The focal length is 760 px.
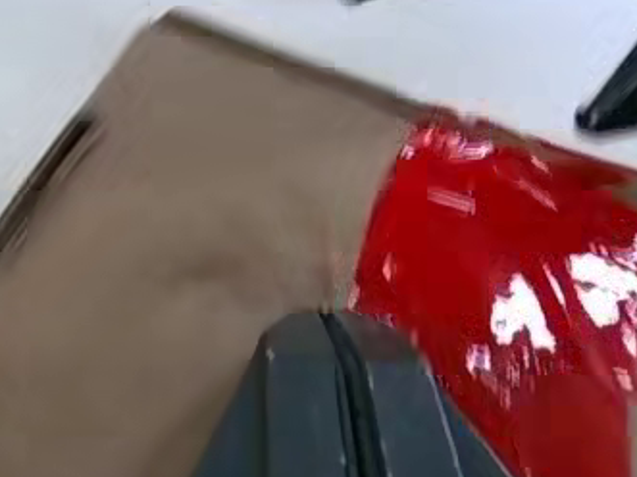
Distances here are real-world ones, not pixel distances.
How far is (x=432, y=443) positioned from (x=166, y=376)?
0.143 feet

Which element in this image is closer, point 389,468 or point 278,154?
point 389,468

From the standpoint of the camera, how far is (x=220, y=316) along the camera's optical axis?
0.344 ft

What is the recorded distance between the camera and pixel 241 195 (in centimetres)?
11.9

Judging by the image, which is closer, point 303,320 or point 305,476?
point 305,476

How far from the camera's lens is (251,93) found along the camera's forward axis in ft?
0.438

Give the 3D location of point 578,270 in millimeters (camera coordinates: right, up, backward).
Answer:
(41, -5, -123)

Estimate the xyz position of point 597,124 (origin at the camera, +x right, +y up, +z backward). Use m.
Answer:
(0.052, 0.022, -0.148)

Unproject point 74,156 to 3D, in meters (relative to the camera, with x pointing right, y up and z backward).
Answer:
(-0.039, 0.013, -0.119)

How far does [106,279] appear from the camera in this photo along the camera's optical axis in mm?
105

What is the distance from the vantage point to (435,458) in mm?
63

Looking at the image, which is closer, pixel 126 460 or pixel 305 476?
pixel 305 476

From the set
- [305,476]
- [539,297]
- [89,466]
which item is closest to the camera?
[305,476]

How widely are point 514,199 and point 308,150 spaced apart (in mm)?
35

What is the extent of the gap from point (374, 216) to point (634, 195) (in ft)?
0.155

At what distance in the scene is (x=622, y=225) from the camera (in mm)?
130

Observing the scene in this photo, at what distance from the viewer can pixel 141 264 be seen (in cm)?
10.8

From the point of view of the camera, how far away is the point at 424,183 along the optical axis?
0.128m

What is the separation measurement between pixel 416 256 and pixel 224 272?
0.030 metres

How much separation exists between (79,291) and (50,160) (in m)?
0.028

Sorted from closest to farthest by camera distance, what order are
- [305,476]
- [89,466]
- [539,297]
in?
[305,476]
[89,466]
[539,297]

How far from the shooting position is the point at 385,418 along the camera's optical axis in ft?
0.217

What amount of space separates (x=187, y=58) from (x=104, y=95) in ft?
0.055
